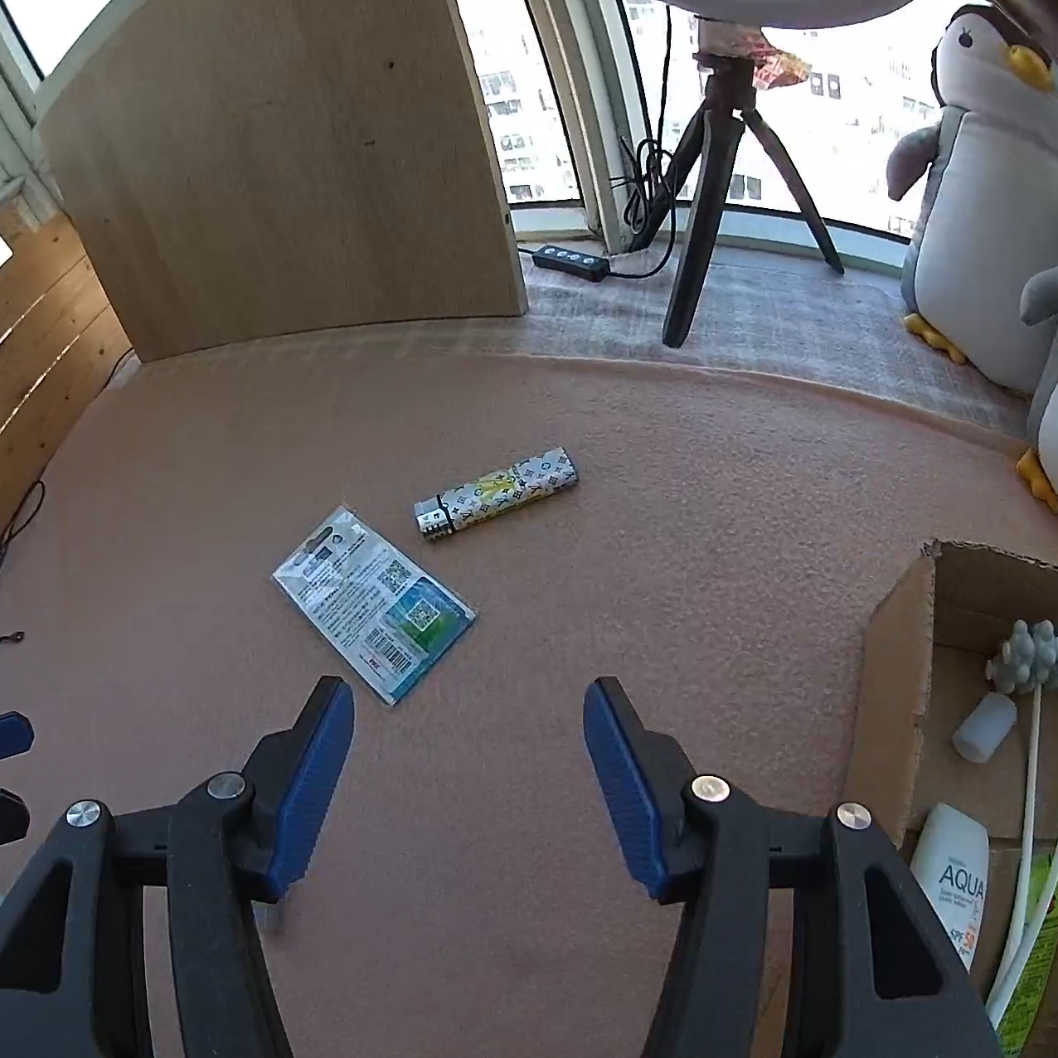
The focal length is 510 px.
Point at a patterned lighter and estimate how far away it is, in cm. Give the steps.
Position in the image: (497, 494)
Endpoints: (417, 526), (573, 463)
Size in the image = sqrt((573 - 417)**2 + (526 - 463)**2) = 168 px
True size ~ 8.3 cm
Distance from the camera = focal length * true size / size in the image = 510 * 8.3 / 168 = 25.2 cm
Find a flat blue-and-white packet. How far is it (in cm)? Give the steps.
Position in the image: (376, 614)
Endpoints: (330, 643), (410, 559)
Size in the image = sqrt((410 - 330)**2 + (643 - 559)**2) = 116 px
True size ~ 5.6 cm
Distance from the camera = focal length * true size / size in the image = 510 * 5.6 / 116 = 24.6 cm
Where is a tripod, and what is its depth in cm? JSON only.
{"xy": [712, 171], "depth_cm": 21.0}
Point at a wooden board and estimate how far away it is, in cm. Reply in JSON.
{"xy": [281, 171], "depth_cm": 30.1}
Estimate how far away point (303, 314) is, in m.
0.42
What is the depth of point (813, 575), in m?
0.19
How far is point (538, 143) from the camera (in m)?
0.34
